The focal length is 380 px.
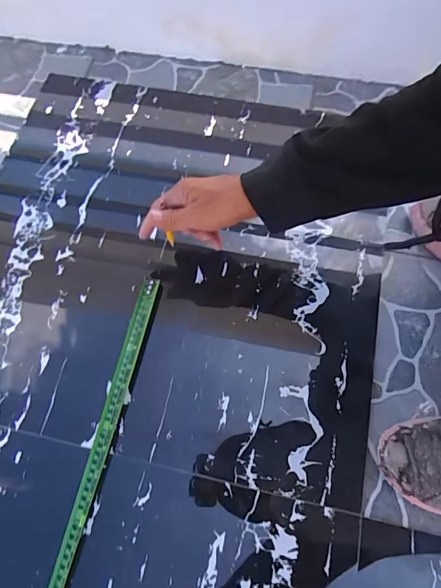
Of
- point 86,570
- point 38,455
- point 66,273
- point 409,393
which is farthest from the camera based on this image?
point 66,273

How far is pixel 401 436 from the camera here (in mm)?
417

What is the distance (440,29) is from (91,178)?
545 mm

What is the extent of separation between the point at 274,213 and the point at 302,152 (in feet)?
0.22

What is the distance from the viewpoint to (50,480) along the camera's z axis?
0.41 meters

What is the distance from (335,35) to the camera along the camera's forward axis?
635 millimetres

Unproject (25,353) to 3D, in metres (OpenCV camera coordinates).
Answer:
(-0.254, 0.081, 0.478)

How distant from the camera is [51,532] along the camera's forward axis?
379 mm

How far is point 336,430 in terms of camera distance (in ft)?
1.46

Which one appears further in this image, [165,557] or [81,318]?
[81,318]

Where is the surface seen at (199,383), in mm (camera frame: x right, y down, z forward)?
(-27, 114, 465)

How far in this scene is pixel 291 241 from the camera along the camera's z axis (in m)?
0.57

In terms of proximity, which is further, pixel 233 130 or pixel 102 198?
pixel 233 130

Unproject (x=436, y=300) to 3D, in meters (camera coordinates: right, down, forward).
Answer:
(0.297, 0.016, 0.551)

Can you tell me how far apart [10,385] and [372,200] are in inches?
18.40

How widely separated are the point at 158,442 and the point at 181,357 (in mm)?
109

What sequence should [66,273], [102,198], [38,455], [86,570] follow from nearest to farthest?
[86,570] → [38,455] → [66,273] → [102,198]

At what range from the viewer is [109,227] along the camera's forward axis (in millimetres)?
582

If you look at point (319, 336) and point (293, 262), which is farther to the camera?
point (293, 262)

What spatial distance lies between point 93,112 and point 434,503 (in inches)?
29.27

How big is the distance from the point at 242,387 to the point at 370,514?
0.20m

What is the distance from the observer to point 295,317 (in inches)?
20.20

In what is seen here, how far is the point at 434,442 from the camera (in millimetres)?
408
